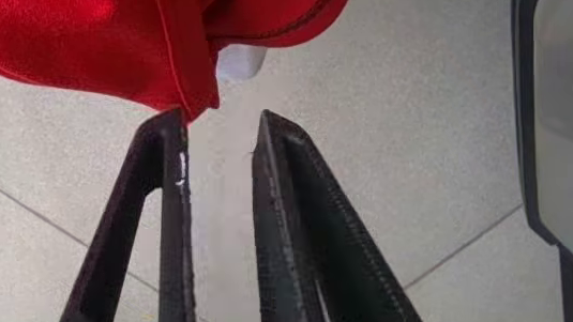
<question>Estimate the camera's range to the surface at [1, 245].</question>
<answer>I'd estimate 32.5 inches.</answer>
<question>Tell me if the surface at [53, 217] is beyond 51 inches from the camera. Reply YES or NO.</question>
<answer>NO</answer>
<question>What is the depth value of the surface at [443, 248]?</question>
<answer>I'd say 28.9 inches.</answer>
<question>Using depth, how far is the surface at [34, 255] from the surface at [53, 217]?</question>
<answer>That's roughly 3.2 inches.</answer>
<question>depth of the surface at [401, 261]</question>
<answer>The surface at [401, 261] sits about 29.5 inches away.</answer>
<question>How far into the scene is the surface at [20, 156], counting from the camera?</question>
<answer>Around 28.8 inches.</answer>
